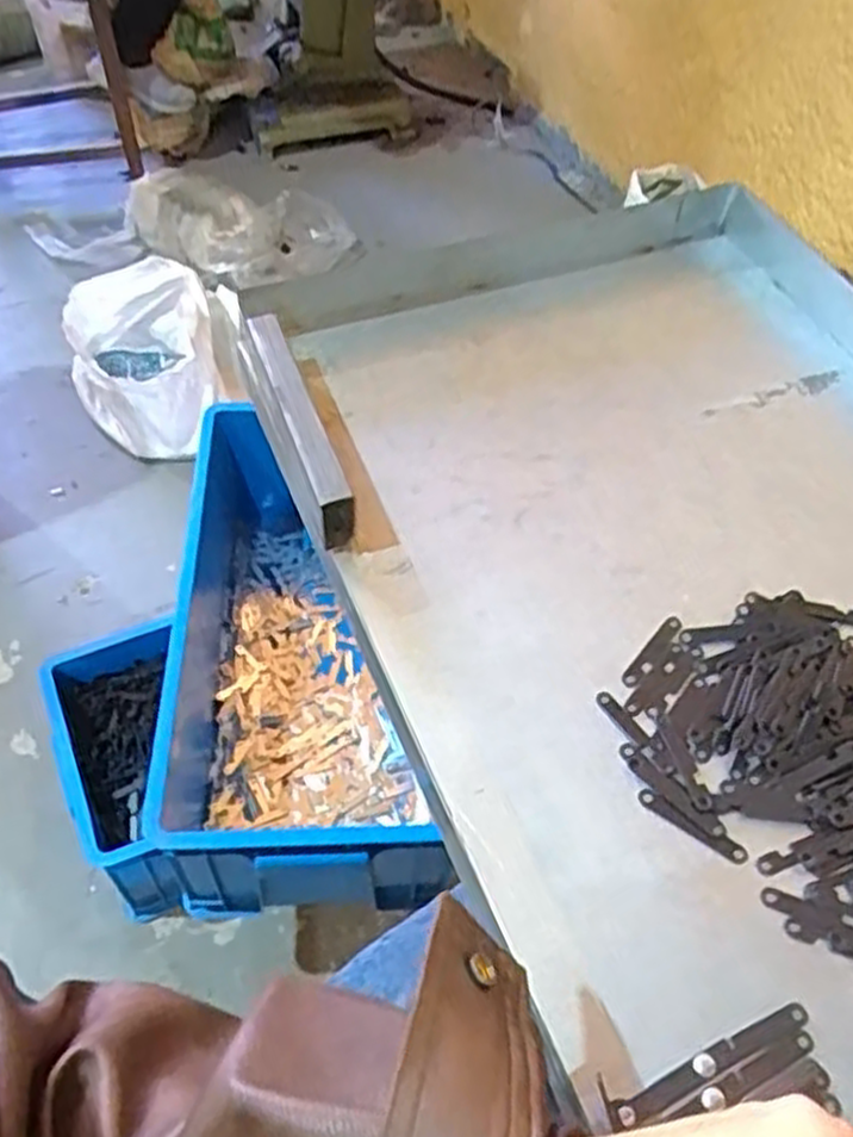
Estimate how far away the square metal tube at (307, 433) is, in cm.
53.2
